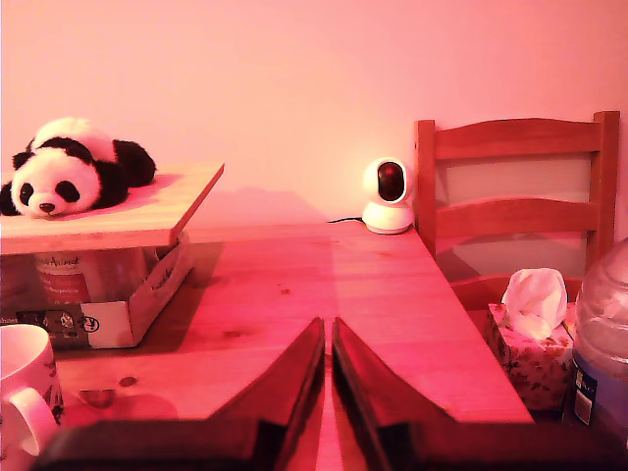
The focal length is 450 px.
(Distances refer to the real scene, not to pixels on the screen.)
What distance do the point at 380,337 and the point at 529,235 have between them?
0.47 meters

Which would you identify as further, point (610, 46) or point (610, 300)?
point (610, 46)

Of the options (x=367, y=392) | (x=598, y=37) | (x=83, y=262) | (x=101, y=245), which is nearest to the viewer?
(x=367, y=392)

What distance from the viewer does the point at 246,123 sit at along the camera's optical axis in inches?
29.78

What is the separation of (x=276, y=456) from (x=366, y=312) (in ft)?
1.47

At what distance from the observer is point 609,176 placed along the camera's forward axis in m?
0.77

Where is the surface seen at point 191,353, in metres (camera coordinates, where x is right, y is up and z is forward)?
(-0.127, -0.118, 0.445)

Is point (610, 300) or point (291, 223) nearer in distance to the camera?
point (610, 300)

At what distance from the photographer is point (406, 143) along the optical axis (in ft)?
2.53

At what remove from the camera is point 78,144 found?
447 mm

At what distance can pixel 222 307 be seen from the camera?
0.53 meters

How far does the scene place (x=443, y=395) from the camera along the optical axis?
0.37 metres

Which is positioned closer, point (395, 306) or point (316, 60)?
point (395, 306)

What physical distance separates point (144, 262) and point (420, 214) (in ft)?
1.55

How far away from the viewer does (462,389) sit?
381 millimetres

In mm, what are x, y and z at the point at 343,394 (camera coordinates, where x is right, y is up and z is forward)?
(5, -36, 102)

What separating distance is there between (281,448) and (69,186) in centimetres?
43.2

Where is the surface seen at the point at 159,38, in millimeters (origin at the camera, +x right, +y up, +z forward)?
(-253, 311, 709)

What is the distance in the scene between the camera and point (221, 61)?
2.364 feet

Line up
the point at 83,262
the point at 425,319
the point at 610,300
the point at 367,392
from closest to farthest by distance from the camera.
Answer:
the point at 367,392 → the point at 610,300 → the point at 83,262 → the point at 425,319

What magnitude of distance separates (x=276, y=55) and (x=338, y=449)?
60.1cm

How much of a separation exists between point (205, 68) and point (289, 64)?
0.14m

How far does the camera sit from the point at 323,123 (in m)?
0.76
